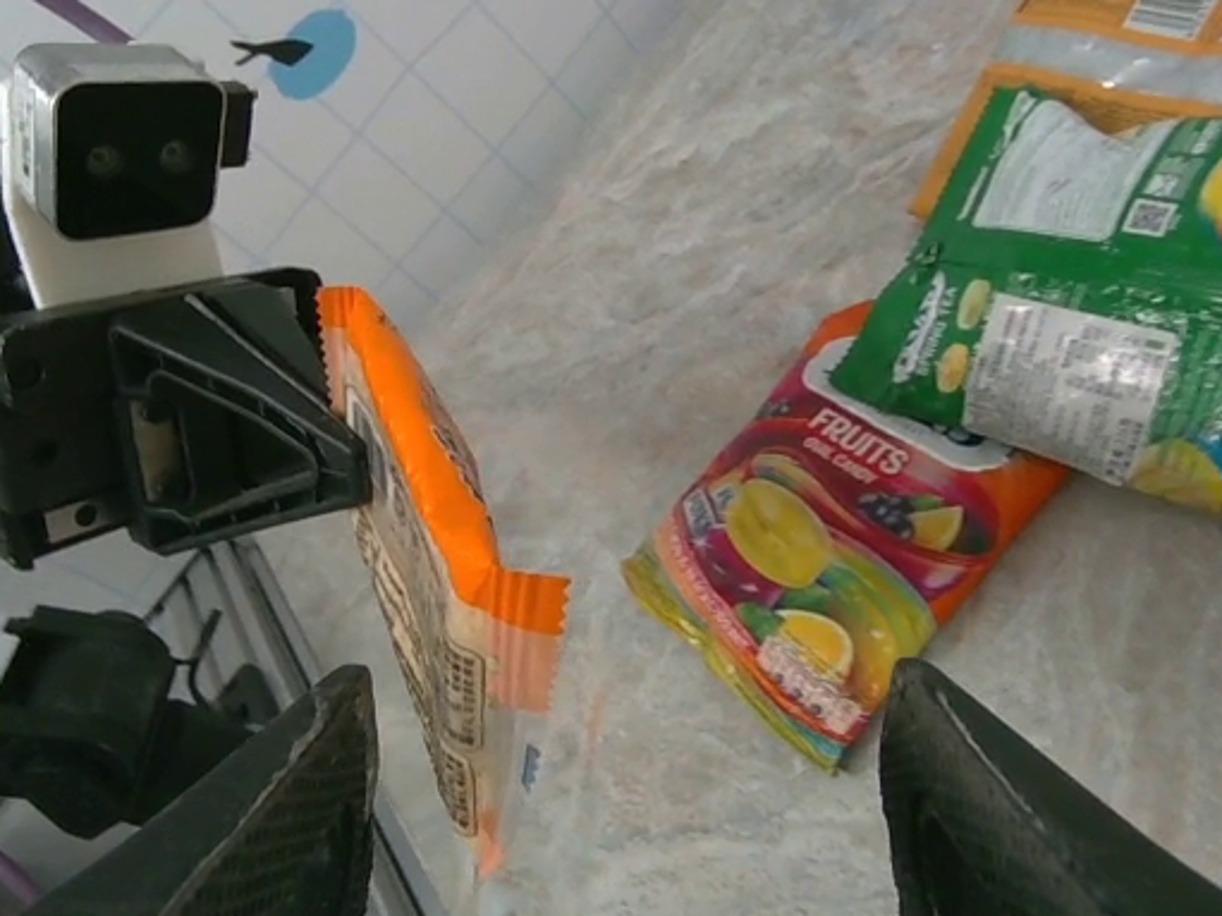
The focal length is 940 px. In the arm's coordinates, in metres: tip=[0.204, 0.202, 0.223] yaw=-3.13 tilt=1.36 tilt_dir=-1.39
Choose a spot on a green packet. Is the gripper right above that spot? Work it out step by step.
Green packet: at (1132, 307)
Where the gripper would land: below the picture
Error right in the picture: about 0.066 m
Error up in the picture: about 0.179 m
Picture right, in the arm's axes = (cos(yaw), sin(yaw)) = (cos(-3.13), sin(-3.13)) = (-1.000, -0.012)
Picture up, in the arm's axes = (-sin(yaw), cos(yaw)) = (0.012, -1.000)
Move = error right * picture right + error up * picture up = 0.066 * (-1.000, -0.012) + 0.179 * (0.012, -1.000) = (-0.064, -0.180) m
Target = tip + move = (0.204, 0.202) + (-0.064, -0.180) = (0.140, 0.022) m
Distance to move = sqrt((-0.064)^2 + (-0.180)^2) = 0.191 m
Lined up (within 0.02 m)? 0.191 >= 0.02, so no
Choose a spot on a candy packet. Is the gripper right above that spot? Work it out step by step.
Candy packet: at (838, 529)
Where the gripper would land: below the picture
Error right in the picture: about -0.051 m
Error up in the picture: about 0.165 m
Picture right, in the arm's axes = (cos(yaw), sin(yaw)) = (cos(-3.13), sin(-3.13)) = (-1.000, -0.012)
Picture up, in the arm's axes = (-sin(yaw), cos(yaw)) = (0.012, -1.000)
Move = error right * picture right + error up * picture up = -0.051 * (-1.000, -0.012) + 0.165 * (0.012, -1.000) = (0.053, -0.164) m
Target = tip + move = (0.204, 0.202) + (0.053, -0.164) = (0.257, 0.038) m
Distance to move = sqrt(0.053^2 + (-0.164)^2) = 0.172 m
Lined up (within 0.02 m)? 0.172 >= 0.02, so no
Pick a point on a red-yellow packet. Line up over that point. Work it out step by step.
Red-yellow packet: at (477, 625)
Where the gripper would land: below the picture
Error right in the picture: about -0.041 m
Error up in the picture: about 0.034 m
Picture right, in the arm's axes = (cos(yaw), sin(yaw)) = (cos(-3.13), sin(-3.13)) = (-1.000, -0.012)
Picture up, in the arm's axes = (-sin(yaw), cos(yaw)) = (0.012, -1.000)
Move = error right * picture right + error up * picture up = -0.041 * (-1.000, -0.012) + 0.034 * (0.012, -1.000) = (0.041, -0.034) m
Target = tip + move = (0.204, 0.202) + (0.041, -0.034) = (0.245, 0.168) m
Distance to move = sqrt(0.041^2 + (-0.034)^2) = 0.053 m
Lined up before the move (within 0.02 m)? 0.053 >= 0.02, so no
